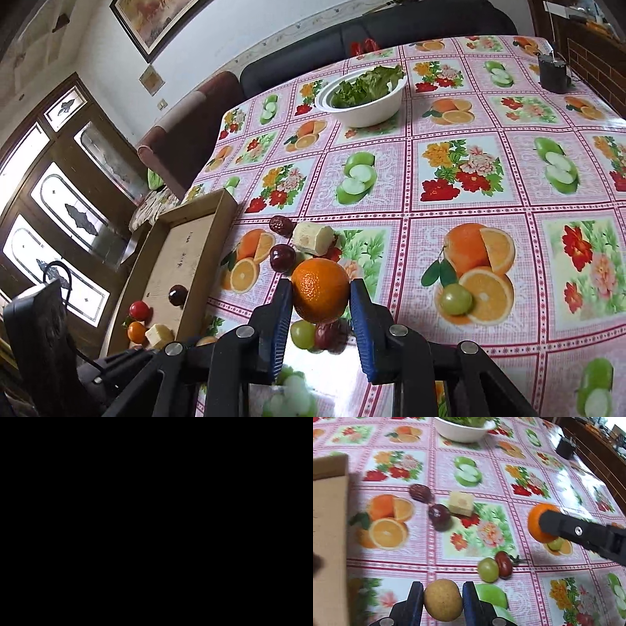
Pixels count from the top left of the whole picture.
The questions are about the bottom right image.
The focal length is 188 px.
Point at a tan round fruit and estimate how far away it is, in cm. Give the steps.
Pixel: (443, 600)
Edge pixels: (443, 578), (443, 622)
Size in pixels = 622 − 578 = 44 px
Actual size ≈ 2.8 cm
Distance from the camera = focal length × actual size ÷ size in pixels = 188 × 2.8 ÷ 44 = 12.0 cm
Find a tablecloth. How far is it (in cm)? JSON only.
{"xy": [512, 476], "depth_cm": 32.3}
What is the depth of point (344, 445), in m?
0.313
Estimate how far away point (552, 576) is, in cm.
20.8
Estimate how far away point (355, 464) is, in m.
0.282
